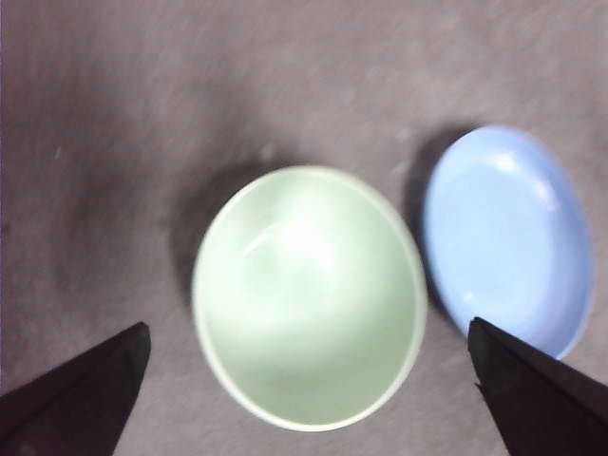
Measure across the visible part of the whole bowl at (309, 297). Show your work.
Real size ≈ 13.9 cm
Edges: (274, 171), (343, 426)
Size in the image = √((343 − 274)² + (426 − 171)²) = 264 px
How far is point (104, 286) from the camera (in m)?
0.230
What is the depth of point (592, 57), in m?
0.521
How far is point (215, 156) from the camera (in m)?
0.272
